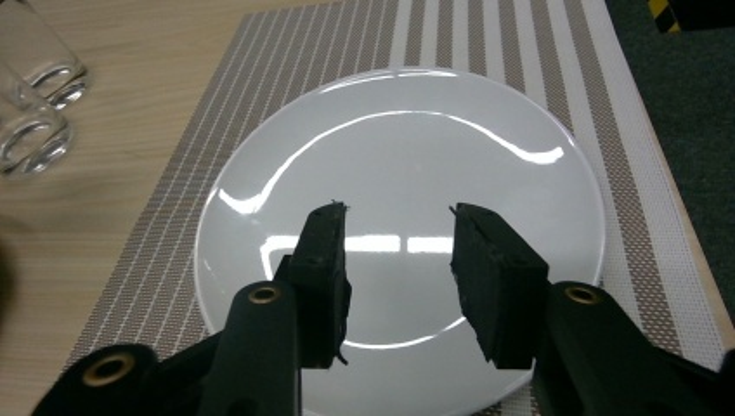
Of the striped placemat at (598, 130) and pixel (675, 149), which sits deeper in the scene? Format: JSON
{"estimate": "pixel (675, 149)"}
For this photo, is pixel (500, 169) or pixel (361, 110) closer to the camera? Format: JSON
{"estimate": "pixel (500, 169)"}
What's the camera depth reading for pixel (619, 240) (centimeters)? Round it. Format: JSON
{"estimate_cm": 17}
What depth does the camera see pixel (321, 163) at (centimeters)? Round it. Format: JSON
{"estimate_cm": 23}
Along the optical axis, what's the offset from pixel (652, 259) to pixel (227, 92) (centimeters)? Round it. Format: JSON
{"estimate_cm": 13}
